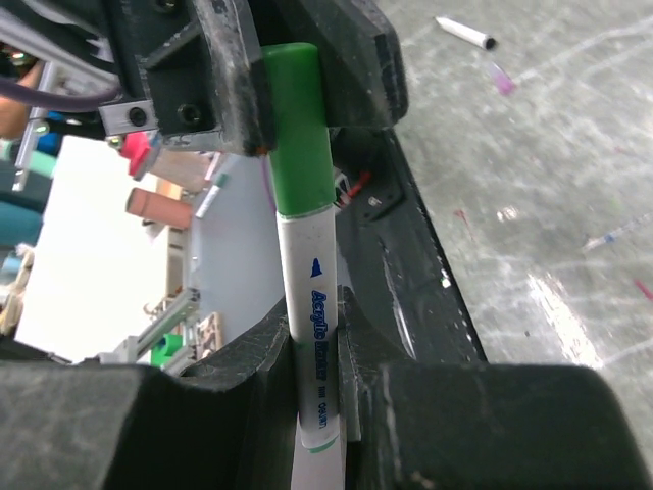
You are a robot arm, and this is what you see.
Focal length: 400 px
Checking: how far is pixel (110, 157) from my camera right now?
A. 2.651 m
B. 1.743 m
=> A. 2.651 m
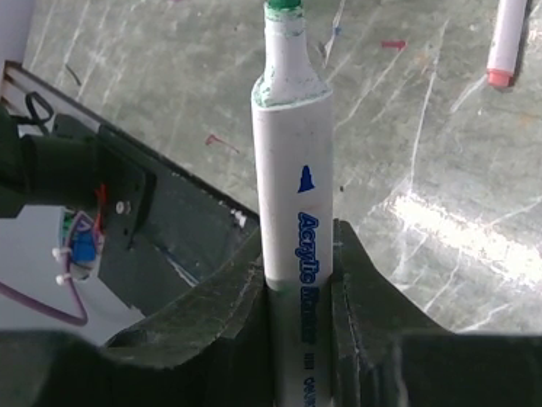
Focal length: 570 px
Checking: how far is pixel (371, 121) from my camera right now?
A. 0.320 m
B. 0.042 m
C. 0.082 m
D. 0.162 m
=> A. 0.320 m
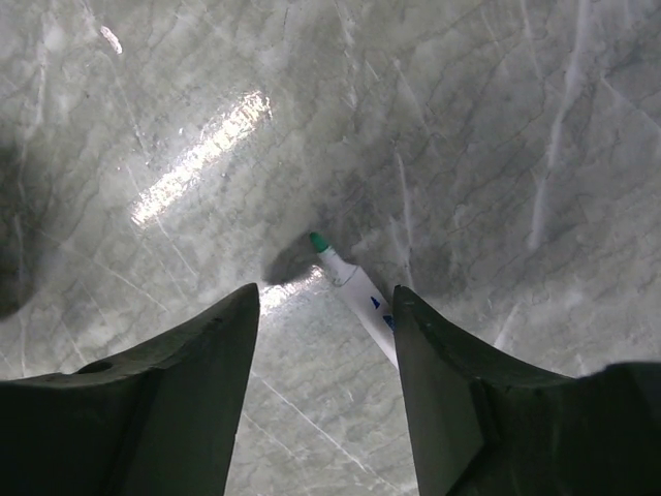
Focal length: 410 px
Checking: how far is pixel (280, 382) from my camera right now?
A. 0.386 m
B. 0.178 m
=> B. 0.178 m
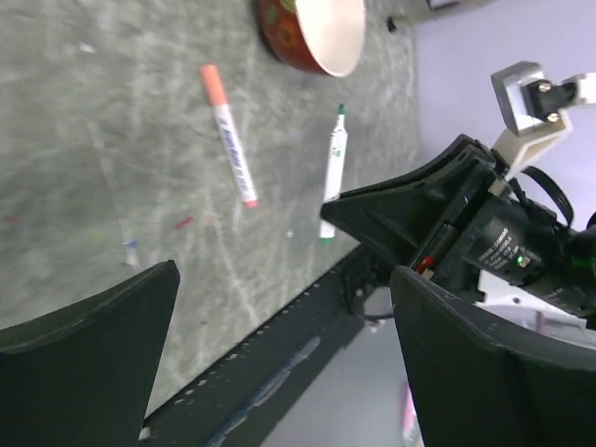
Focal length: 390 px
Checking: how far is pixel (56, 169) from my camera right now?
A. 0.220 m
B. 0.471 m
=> A. 0.220 m
